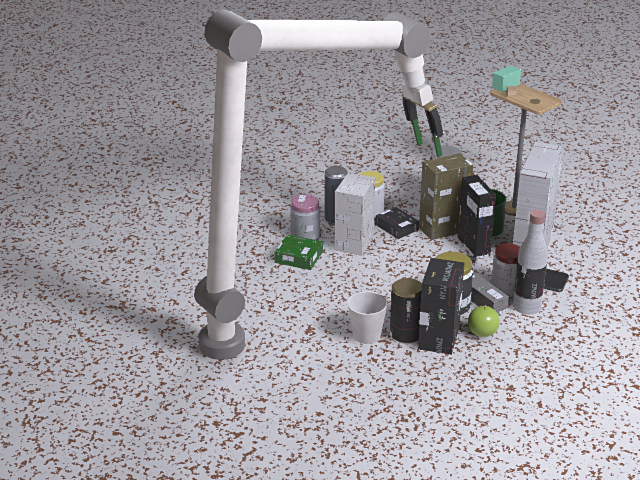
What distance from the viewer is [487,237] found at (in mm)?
2591

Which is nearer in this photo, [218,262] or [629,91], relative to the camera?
[218,262]

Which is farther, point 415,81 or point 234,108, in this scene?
point 415,81

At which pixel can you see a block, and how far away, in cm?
[506, 78], 263.5 cm

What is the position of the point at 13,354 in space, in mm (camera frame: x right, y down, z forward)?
(-615, 230, 2325)

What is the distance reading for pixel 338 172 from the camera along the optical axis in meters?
2.675

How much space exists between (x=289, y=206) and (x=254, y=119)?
0.477 metres

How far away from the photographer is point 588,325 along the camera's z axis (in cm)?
240.3

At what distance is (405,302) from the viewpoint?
2.294m

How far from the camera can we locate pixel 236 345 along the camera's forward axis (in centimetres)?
230.1

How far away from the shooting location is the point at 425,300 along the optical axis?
2.268 m

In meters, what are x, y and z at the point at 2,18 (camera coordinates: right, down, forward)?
(-1.046, -0.730, 3.820)

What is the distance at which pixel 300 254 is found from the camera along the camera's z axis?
257.5cm

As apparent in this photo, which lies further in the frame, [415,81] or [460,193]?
[460,193]

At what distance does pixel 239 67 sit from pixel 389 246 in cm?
76.7

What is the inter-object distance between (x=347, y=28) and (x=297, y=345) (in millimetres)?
643

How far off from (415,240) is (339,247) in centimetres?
18.3

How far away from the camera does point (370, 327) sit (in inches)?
91.41

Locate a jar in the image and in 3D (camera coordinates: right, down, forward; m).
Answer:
[305, 216], at (-0.033, -0.053, 2.627)
